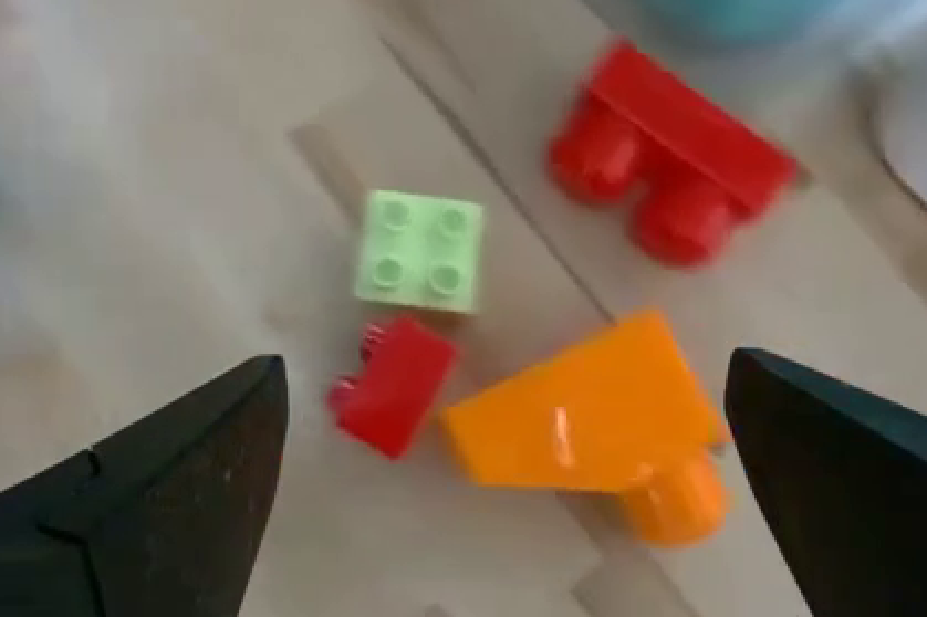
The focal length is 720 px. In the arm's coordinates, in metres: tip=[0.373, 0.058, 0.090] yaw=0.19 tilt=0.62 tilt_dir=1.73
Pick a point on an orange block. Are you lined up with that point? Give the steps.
Orange block: pixel (580, 421)
Going straight down, the gripper lands at: (495, 420)
Gap right in the picture ≈ 0.020 m
Gap up in the picture ≈ 0.000 m
Picture right, in the arm's axes = (cos(yaw), sin(yaw)) = (cos(0.19), sin(0.19)) = (0.982, 0.189)
Picture up, in the arm's axes = (-sin(yaw), cos(yaw)) = (-0.189, 0.982)
Move = gap right × picture right + gap up × picture up = 0.020 × (0.982, 0.189) + 0.000 × (-0.189, 0.982) = (0.020, 0.004) m
Target = tip + move = (0.373, 0.058) + (0.020, 0.004) = (0.393, 0.062) m
Length of the move = √(0.020² + 0.004²) = 0.02040 m
Lined up (within 0.02 m)? 0.02040 ≥ 0.02, so no
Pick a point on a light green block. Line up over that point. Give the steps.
Light green block: pixel (421, 248)
Going straight down, the gripper lands at: (495, 420)
Gap right in the picture ≈ -0.020 m
Gap up in the picture ≈ 0.046 m
Picture right, in the arm's axes = (cos(yaw), sin(yaw)) = (cos(0.19), sin(0.19)) = (0.982, 0.189)
Picture up, in the arm's axes = (-sin(yaw), cos(yaw)) = (-0.189, 0.982)
Move = gap right × picture right + gap up × picture up = -0.020 × (0.982, 0.189) + 0.046 × (-0.189, 0.982) = (-0.028, 0.041) m
Target = tip + move = (0.373, 0.058) + (-0.028, 0.041) = (0.345, 0.099) m
Length of the move = √((-0.028)² + 0.041²) = 0.050 m
Lined up already (within 0.02 m)? 0.050 ≥ 0.02, so no
